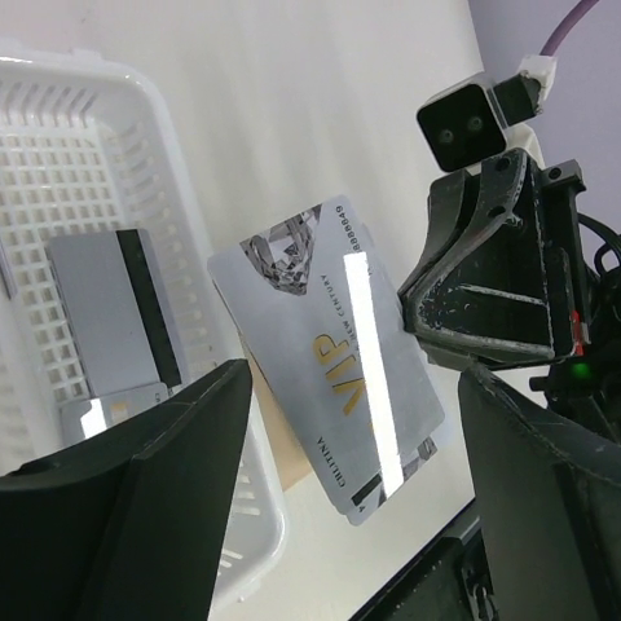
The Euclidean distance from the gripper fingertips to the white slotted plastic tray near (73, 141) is 0.216 m.
